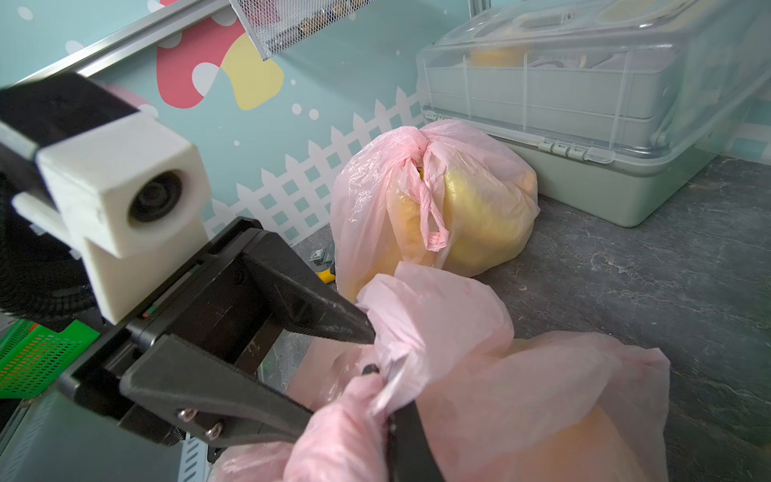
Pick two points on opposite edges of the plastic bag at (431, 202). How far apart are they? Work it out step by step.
Physical size ≈ 28.8 cm
Endpoints: (330, 223), (536, 181)
Size in pixels = √((536 − 330)² + (223 − 181)²) = 210 px
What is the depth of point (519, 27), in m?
0.394
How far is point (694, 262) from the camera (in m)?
0.300
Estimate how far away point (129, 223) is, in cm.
8.3
